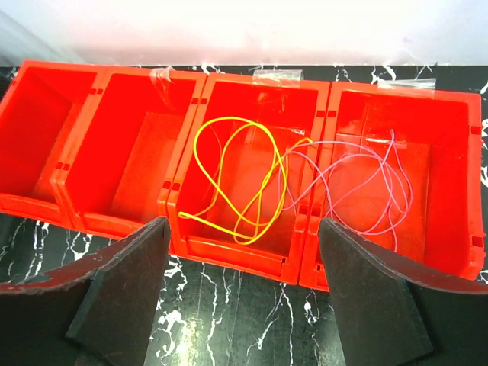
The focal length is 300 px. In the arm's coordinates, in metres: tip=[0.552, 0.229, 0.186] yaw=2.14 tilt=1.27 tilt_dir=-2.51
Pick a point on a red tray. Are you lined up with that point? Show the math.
Red tray: at (436, 125)
Spot straight below the gripper: (271, 261)
Offset right in the picture ≈ 0.159 m
Offset up in the picture ≈ 0.118 m
Picture right, in the arm's axes = (cos(yaw), sin(yaw)) = (cos(2.14), sin(2.14)) = (-0.539, 0.842)
Picture up, in the arm's axes = (-sin(yaw), cos(yaw)) = (-0.842, -0.539)
Move = offset right × picture right + offset up × picture up = 0.159 × (-0.539, 0.842) + 0.118 × (-0.842, -0.539) = (-0.185, 0.070) m
Goal = tip + move = (0.552, 0.229) + (-0.185, 0.070) = (0.367, 0.299) m
Length of the move = √((-0.185)² + 0.070²) = 0.198 m
Lined up (within 0.02 m)? 0.198 ≥ 0.02, so no
